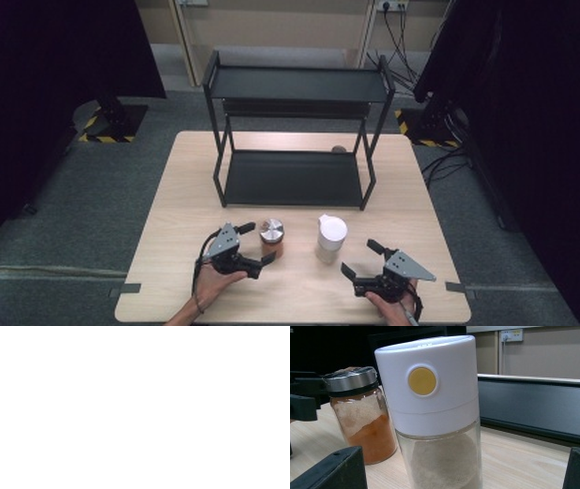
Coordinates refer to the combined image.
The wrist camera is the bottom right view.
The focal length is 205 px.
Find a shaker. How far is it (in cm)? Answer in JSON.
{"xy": [438, 429], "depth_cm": 12.8}
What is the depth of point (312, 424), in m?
0.421
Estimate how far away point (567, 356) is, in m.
1.384
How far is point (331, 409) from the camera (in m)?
0.497
